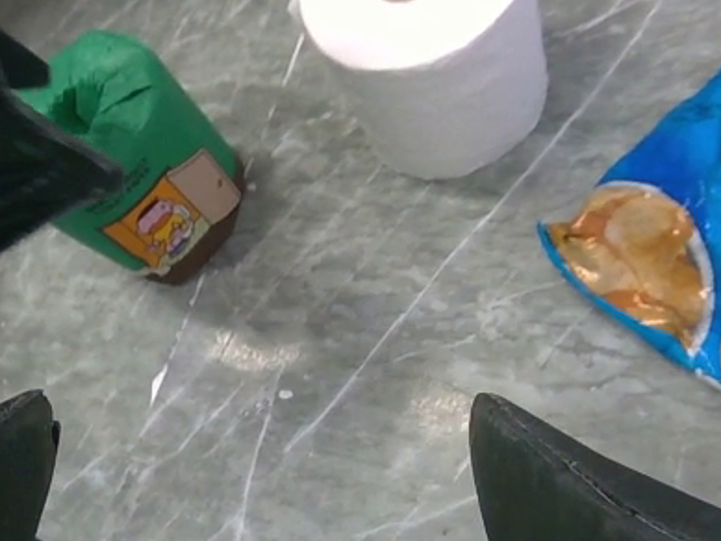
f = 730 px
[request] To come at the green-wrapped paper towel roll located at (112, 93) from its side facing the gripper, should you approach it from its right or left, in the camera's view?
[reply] Right
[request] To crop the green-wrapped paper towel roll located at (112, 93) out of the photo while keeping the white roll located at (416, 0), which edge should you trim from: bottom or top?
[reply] Bottom
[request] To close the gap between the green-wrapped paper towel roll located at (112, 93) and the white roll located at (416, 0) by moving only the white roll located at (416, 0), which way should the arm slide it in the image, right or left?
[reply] Left
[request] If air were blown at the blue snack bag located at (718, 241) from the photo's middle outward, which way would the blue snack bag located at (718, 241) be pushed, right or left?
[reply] Right
